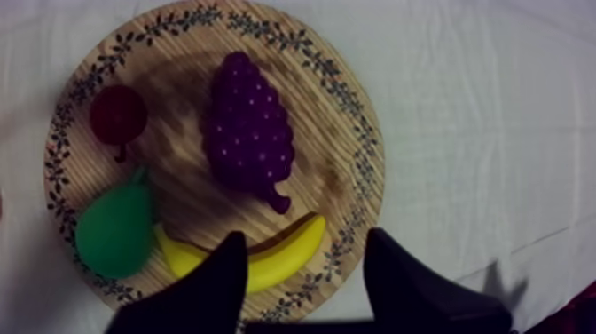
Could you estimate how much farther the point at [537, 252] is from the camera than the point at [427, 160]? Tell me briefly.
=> Close to 73mm.
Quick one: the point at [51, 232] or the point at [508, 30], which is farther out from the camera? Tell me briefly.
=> The point at [508, 30] is deeper.
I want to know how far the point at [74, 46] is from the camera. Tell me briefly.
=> The point at [74, 46] sits about 260mm away.
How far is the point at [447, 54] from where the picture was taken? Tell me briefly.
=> About 362mm from the camera.
